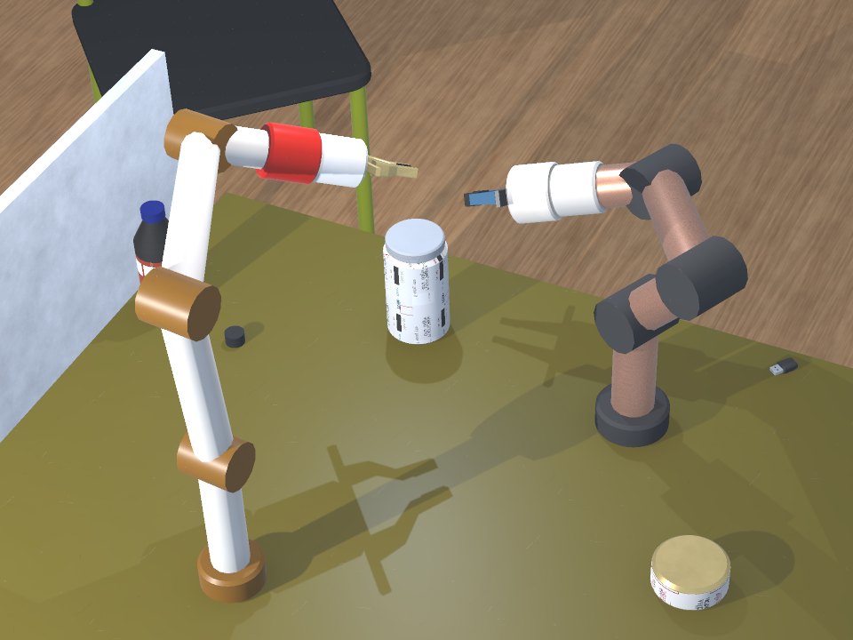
Distance of the cap at column 235, row 336 from the lens?
(a) 2.48 meters
(b) 1.50 meters
(c) 0.55 meters
(d) 0.90 meters
Answer:
a
Estimate the true distance between the plug at column 784, row 366 and the cap at column 235, row 336.
(a) 0.68 meters
(b) 0.32 meters
Answer:
a
How far is the spot at pixel column 400, row 422 from where the picture was taken?
(a) 2.38 meters
(b) 1.18 meters
(c) 4.78 meters
(d) 9.60 meters
Answer:
a
how far between the can at column 690, row 572 and the spot at pixel column 765, row 444
(a) 0.26 meters
(b) 0.42 meters
Answer:
a
Checking: how far is the jar at column 417, row 281 from my camera right now?
(a) 1.50 meters
(b) 0.93 meters
(c) 2.41 meters
Answer:
c
Give the depth of the can at column 690, row 572 relative to the camera.
(a) 4.33 meters
(b) 2.14 meters
Answer:
b
Compute the depth of the plug at column 784, row 366 in camera coordinates.
(a) 2.42 meters
(b) 0.75 meters
(c) 1.34 meters
Answer:
a
The spot at pixel column 702, row 559 and the spot at pixel column 99, row 116: how much farther off is the second one?
(a) 0.80 meters
(b) 1.69 meters
(c) 0.38 meters
Answer:
c
